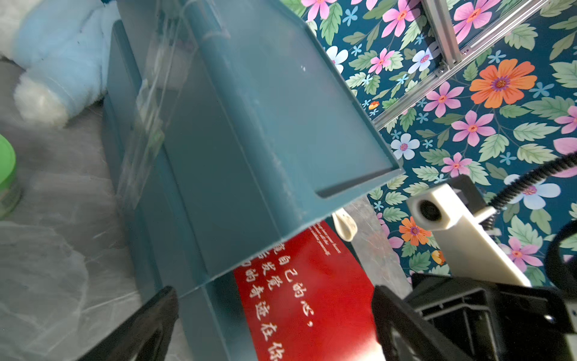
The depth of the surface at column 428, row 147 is 26.1 inches.
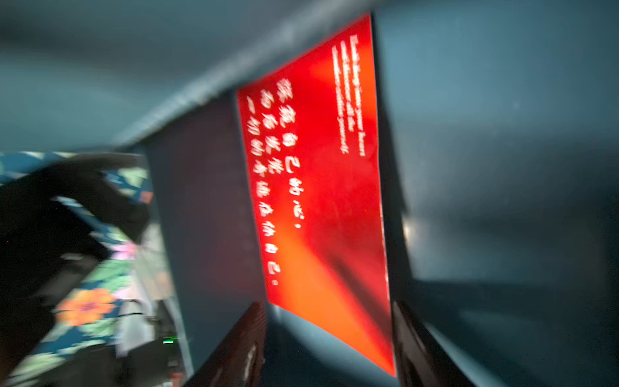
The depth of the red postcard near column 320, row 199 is 4.4 inches.
